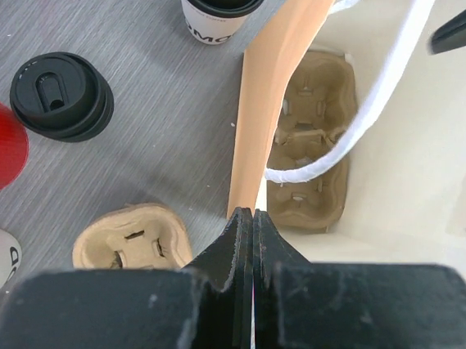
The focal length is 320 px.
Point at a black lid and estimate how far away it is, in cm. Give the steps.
Location: (62, 100)
Edge pixels: (54, 138), (71, 54)
Apparent size = sqrt((71 - 54)^2 + (138 - 54)^2) = 86 px
True size ≈ 8.7 cm
Depth = focal length * true size / apparent size = 320 * 8.7 / 86 = 32.4 cm
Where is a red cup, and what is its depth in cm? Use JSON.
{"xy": [11, 136], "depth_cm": 31.0}
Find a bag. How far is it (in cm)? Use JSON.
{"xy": [435, 167], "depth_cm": 24.8}
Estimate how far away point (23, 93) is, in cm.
30.3
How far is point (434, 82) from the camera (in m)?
0.26
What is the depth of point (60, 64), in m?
0.31
